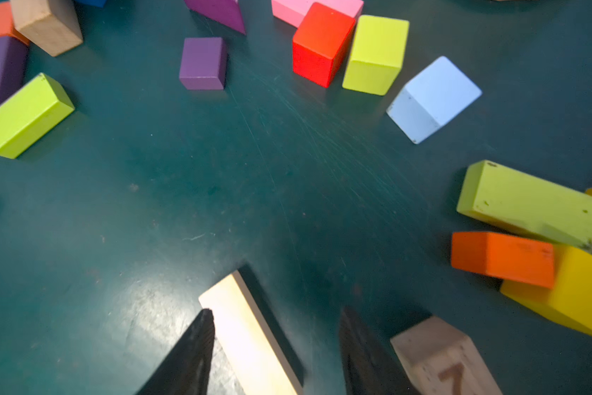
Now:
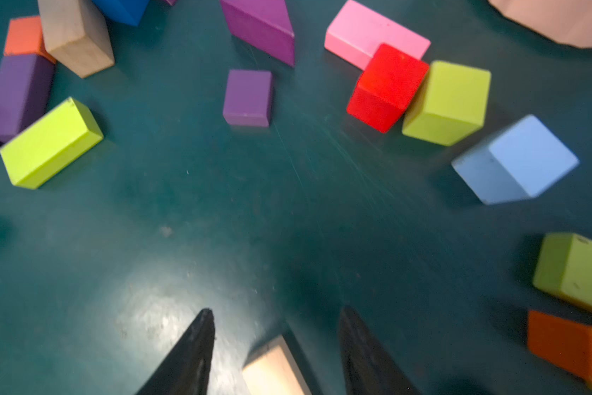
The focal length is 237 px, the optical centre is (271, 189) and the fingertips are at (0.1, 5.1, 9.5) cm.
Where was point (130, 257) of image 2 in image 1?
[102, 213]
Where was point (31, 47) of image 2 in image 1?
[4, 30]
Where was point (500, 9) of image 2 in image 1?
out of view
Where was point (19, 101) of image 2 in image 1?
out of view
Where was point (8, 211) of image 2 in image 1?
out of view
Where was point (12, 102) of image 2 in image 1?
out of view
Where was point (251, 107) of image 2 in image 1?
[205, 70]
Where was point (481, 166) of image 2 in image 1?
[404, 106]
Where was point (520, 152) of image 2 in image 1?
[433, 89]
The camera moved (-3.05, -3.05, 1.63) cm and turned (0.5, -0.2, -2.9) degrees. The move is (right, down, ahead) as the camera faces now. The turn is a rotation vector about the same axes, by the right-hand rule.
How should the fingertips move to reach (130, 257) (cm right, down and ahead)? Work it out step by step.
Match in image 1: (102, 213)
Lens distortion: small
Corrected for the turn = (102, 213) rotated by (-0.5, 0.2, 2.9) degrees = (102, 206)
Shift in y = 206 - 257 = -51 px
Pixels from centre = 206 - 189 = 17 px
Depth = (focal length × move down - pixels from centre × move ahead) / shift = (237 × (-3.05) - 17 × 1.63) / (-51) = (-722.85 - 27.71) / (-51) = -750.56 / (-51) = 14.7 cm
Right of the camera ≈ -8.7 cm
Down from the camera ≈ 4.0 cm
From the fingertips = (right, down, depth) - fingertips = (-8.7, 4.0, 14.7) - (0.1, 5.1, 9.5) = (-8.8, -1.1, 5.2) cm
Would the fingertips close on that exact spot? no
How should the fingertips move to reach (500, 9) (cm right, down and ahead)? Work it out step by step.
Match in image 1: out of view, so can't triangulate
Estimated depth ≈ 15.9 cm
Right of the camera ≈ 15.4 cm
Down from the camera ≈ -11.2 cm
From the fingertips = (right, down, depth) - fingertips = (15.4, -11.2, 15.9) - (0.1, 5.1, 9.5) = (15.3, -16.3, 6.4) cm
Would the fingertips close on that exact spot? no
